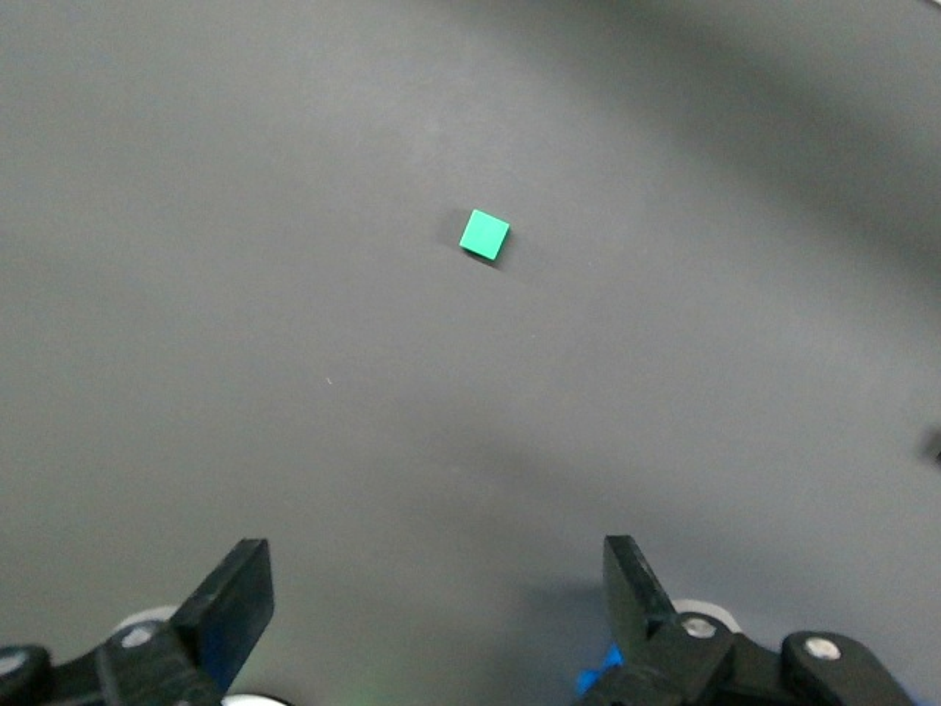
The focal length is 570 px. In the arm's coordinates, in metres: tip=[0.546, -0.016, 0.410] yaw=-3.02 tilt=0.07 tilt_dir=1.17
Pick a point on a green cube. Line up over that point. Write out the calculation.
Green cube: at (485, 234)
Spot straight below the gripper: (480, 359)
Offset right in the image ≈ 0.008 m
Offset up in the image ≈ 0.122 m
Image right, in the arm's axes = (cos(yaw), sin(yaw)) = (cos(-3.02), sin(-3.02)) = (-0.993, -0.121)
Image up, in the arm's axes = (-sin(yaw), cos(yaw)) = (0.121, -0.993)
Move = offset right · image right + offset up · image up = 0.008 · (-0.993, -0.121) + 0.122 · (0.121, -0.993) = (0.007, -0.122) m
Target = tip + move = (0.546, -0.016) + (0.007, -0.122) = (0.553, -0.138) m
Distance to move = √(0.007² + (-0.122)²) = 0.122 m
Lined up before moving (within 0.02 m)? 0.122 ≥ 0.02, so no
